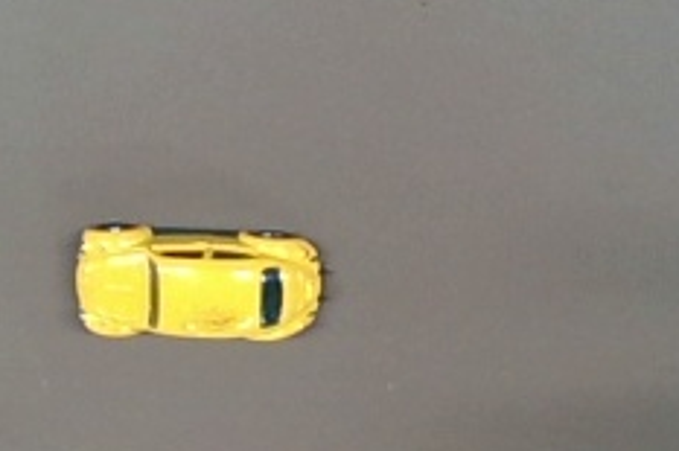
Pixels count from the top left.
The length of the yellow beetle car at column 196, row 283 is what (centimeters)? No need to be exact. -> 11 centimeters
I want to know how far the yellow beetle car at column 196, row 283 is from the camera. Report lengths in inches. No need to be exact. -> 18 inches
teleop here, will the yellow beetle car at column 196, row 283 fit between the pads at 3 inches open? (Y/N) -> Y
